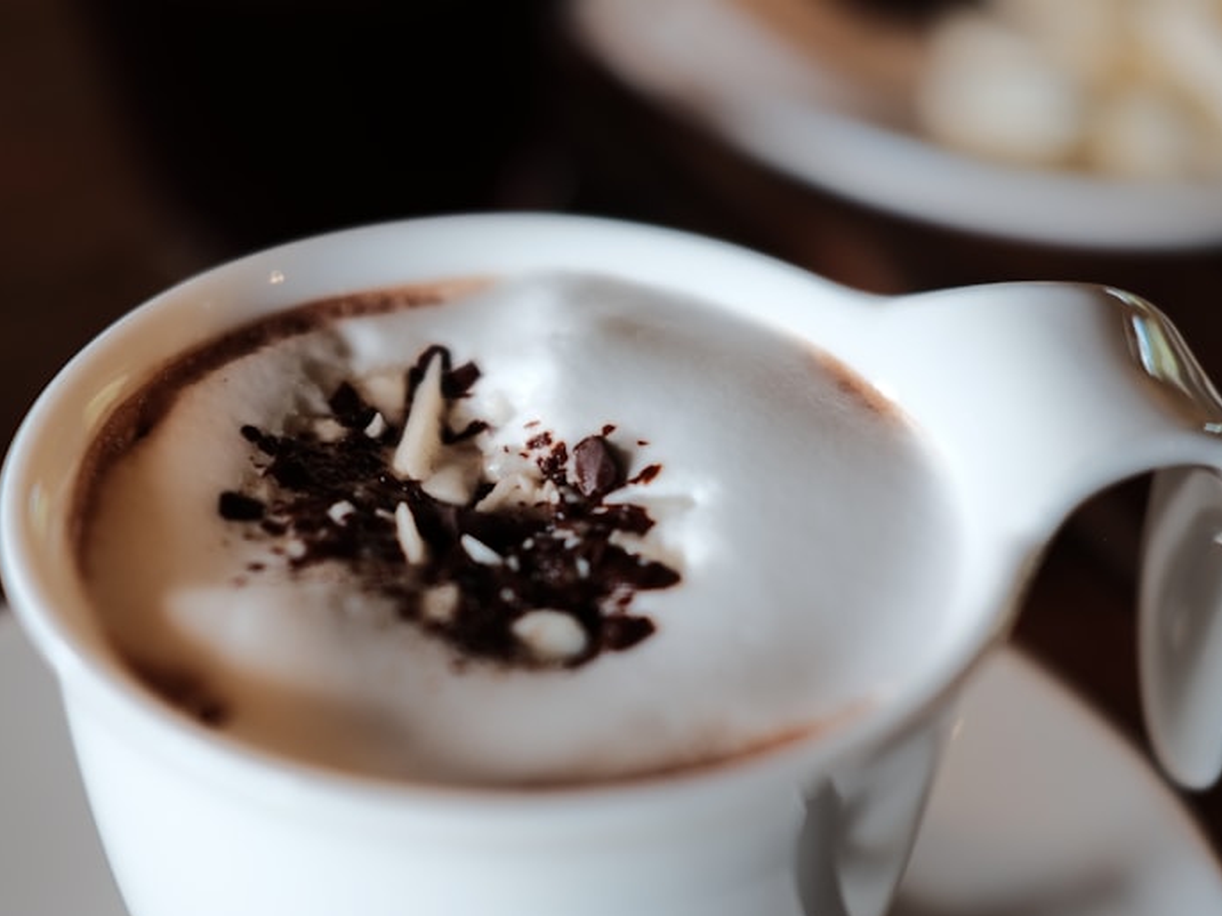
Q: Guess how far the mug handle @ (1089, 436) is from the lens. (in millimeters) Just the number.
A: 218
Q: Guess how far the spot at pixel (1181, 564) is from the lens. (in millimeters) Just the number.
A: 246
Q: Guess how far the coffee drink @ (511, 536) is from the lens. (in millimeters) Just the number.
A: 228
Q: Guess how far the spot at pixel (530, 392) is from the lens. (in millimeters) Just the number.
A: 240
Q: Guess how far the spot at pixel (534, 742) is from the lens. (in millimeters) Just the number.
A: 205
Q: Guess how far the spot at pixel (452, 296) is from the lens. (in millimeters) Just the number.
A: 256
